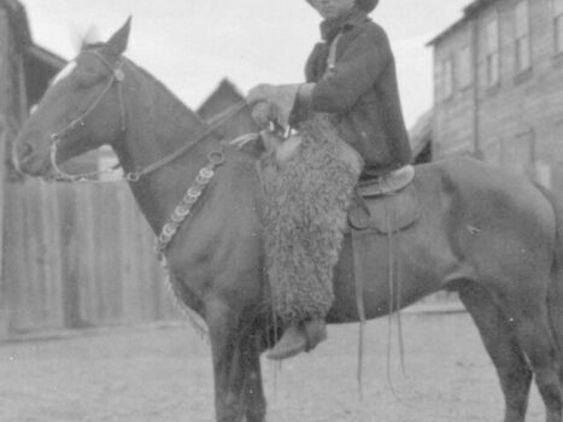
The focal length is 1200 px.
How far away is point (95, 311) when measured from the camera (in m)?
18.2

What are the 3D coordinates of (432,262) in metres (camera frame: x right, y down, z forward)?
(0.76, 0.26, 6.09)

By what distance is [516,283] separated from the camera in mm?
6083

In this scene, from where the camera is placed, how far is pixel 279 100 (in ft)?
19.6

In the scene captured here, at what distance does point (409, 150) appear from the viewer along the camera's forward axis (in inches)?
245

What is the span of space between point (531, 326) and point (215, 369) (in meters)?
1.62

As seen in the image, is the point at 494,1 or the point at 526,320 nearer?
the point at 526,320

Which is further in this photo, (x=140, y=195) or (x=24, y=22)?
(x=24, y=22)

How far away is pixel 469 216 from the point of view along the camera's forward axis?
6.12m

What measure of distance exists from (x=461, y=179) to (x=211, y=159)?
1.29 m

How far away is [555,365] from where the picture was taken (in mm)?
6132

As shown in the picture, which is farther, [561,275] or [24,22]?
[24,22]

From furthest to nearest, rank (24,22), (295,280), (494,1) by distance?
(494,1)
(24,22)
(295,280)

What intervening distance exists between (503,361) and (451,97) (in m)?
24.2

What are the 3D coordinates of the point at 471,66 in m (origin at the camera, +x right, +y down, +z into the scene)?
(4.47, -3.38, 28.06)

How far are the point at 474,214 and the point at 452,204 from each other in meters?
0.12

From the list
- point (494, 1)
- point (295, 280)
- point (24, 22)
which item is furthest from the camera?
point (494, 1)

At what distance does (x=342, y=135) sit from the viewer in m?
6.09

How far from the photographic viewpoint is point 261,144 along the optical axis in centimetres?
620

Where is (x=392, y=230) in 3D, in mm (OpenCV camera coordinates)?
(556, 100, 6021)

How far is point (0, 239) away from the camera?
18772 mm

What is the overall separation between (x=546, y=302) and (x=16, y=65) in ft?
58.6

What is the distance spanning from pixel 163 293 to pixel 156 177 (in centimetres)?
1227
